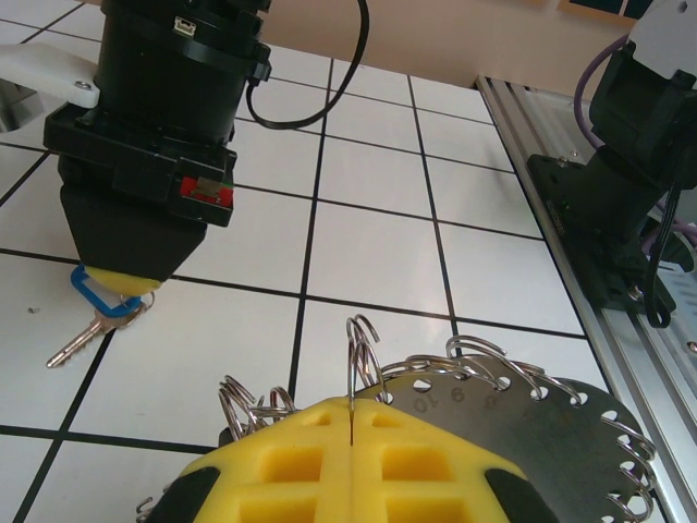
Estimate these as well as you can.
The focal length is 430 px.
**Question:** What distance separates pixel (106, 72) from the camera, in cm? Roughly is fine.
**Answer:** Looks like 16 centimeters.

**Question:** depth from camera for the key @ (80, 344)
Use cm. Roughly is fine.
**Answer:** Roughly 22 centimeters from the viewpoint.

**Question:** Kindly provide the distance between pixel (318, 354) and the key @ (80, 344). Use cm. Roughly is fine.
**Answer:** 13 centimeters

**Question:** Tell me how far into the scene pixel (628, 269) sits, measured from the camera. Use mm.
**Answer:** Around 348 millimeters.

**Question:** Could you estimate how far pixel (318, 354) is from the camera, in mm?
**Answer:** Somewhere near 247 millimeters.

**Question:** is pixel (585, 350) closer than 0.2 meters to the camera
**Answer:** No.

